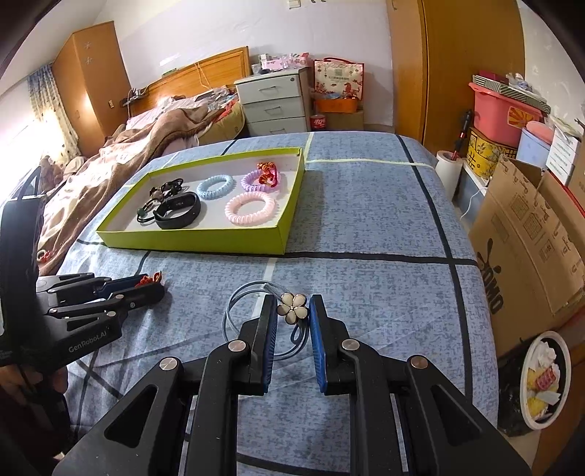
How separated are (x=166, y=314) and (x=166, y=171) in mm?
257

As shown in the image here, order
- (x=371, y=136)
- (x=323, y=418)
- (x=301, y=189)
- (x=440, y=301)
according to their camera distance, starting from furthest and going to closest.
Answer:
(x=371, y=136), (x=301, y=189), (x=440, y=301), (x=323, y=418)

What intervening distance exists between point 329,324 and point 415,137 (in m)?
1.121

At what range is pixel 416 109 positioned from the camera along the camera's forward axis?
0.781 metres

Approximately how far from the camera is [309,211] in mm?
227

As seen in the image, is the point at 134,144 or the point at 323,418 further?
the point at 134,144

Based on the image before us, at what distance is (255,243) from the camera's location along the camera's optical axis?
18.6 cm

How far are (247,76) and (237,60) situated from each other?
0.165 meters

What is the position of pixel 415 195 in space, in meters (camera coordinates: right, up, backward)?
(0.137, 0.056, -0.218)

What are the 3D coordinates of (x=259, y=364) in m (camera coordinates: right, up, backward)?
(-0.011, -0.040, -0.069)

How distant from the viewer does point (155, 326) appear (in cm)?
16.1

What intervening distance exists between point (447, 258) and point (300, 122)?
1320 mm

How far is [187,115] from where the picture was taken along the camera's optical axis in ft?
3.500

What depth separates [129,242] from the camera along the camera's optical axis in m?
0.223

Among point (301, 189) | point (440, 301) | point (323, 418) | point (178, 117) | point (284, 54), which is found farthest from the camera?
point (284, 54)

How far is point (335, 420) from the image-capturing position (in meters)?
0.101

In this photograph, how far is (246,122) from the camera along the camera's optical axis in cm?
127.2

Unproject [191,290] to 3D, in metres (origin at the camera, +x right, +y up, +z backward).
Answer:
(-0.088, -0.039, -0.182)

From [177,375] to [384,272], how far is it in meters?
0.154

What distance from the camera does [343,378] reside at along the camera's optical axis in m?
0.063

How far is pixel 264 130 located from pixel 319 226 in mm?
1323

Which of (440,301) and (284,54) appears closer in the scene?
(440,301)
